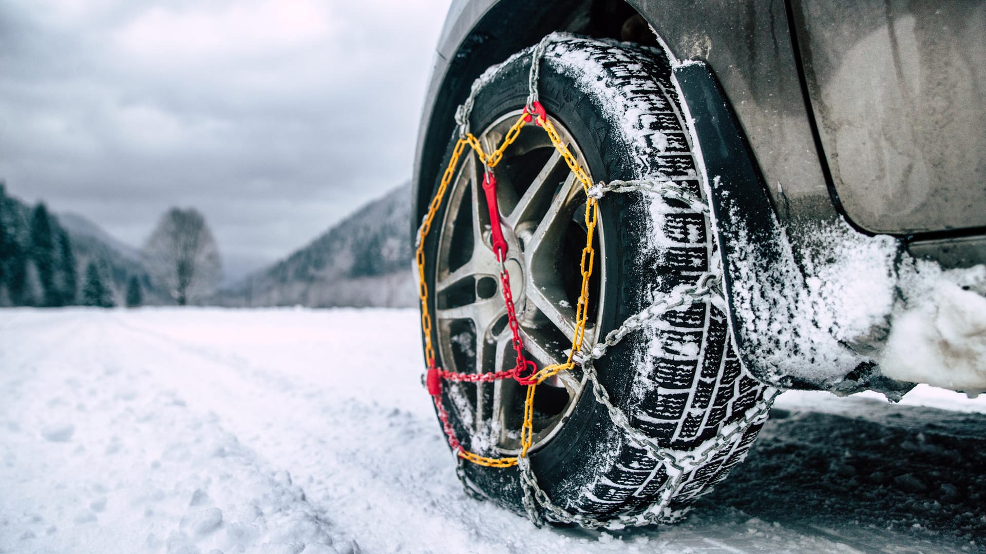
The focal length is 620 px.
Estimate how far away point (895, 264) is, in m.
0.537
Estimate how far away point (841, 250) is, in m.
0.562
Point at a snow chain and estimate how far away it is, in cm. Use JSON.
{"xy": [577, 351], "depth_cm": 76.7}
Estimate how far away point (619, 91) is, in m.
0.730
